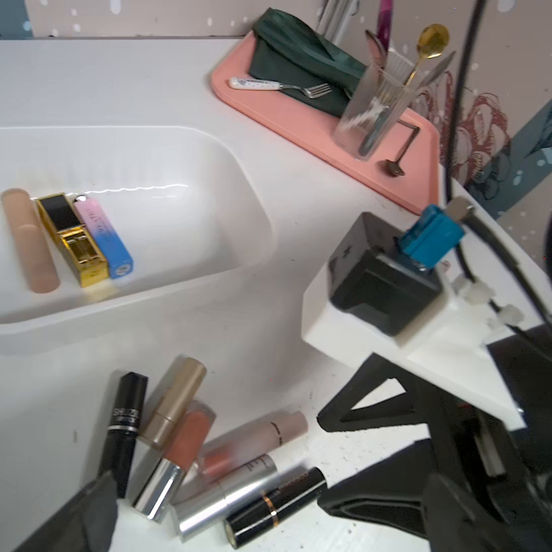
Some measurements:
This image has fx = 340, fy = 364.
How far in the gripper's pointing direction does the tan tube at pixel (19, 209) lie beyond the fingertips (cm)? 21.8 cm
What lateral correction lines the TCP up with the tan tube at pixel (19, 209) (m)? Left by 0.203 m
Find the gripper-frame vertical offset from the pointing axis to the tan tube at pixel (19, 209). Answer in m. Up by 0.023 m
